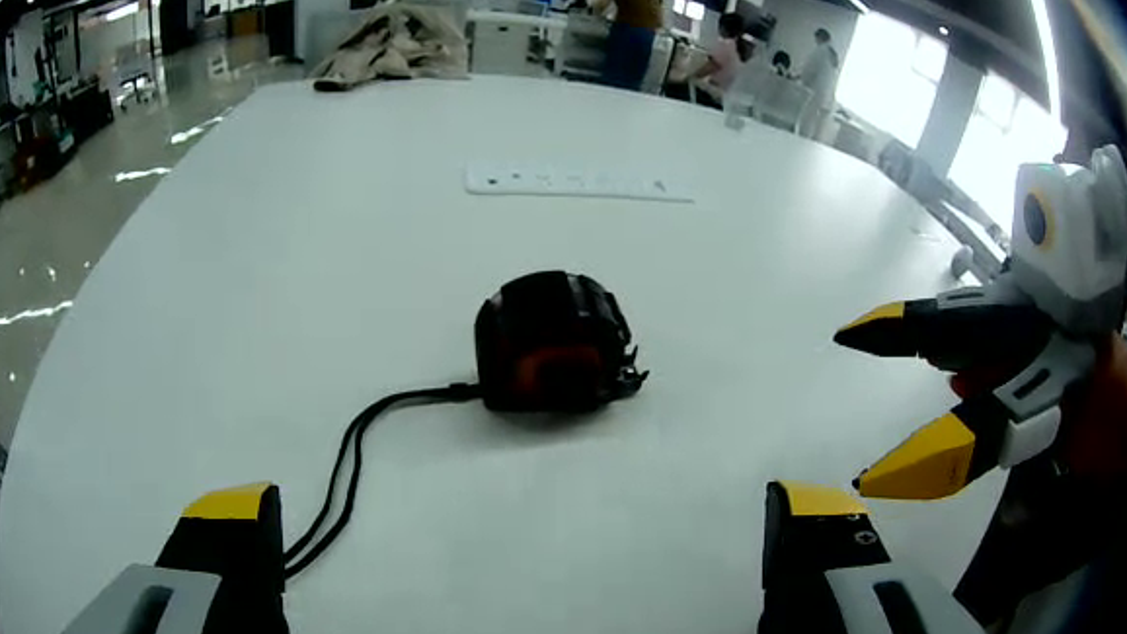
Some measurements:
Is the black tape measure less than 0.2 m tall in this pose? Yes.
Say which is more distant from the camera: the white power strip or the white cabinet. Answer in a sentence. The white cabinet is farther.
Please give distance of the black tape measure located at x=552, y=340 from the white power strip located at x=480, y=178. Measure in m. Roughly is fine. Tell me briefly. Looks like 0.32 m.
